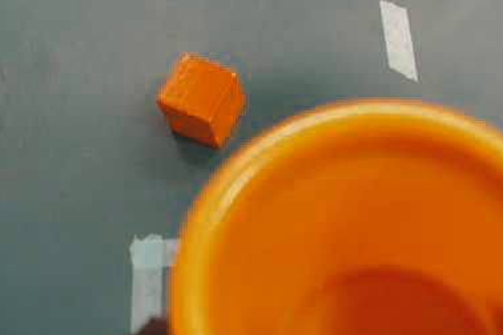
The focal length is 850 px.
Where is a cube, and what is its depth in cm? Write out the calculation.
Pixel: (200, 100)
Edges: (166, 82), (236, 118)
Size in the image = √((236 − 166)² + (118 − 82)²) = 79 px
Physical size ≈ 3.3 cm
Distance = focal length × physical size ÷ size in the image = 850 × 3.3 ÷ 79 = 35.5 cm
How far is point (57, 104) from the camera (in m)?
0.371
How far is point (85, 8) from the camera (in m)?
0.386
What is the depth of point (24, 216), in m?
0.355
